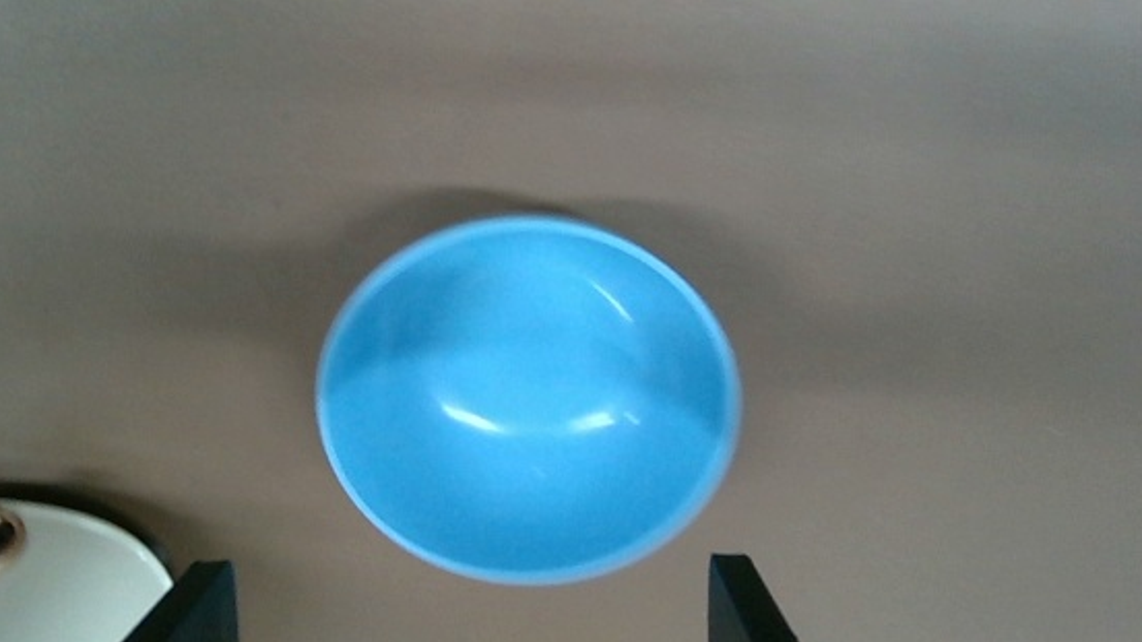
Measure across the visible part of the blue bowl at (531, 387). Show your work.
Real span ~ 13.4 cm
Edges: (319, 400), (740, 400)
Span in the image = 740 - 319 = 421 px
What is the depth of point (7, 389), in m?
0.318
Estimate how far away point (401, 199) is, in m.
0.290
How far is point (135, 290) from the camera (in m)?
0.303
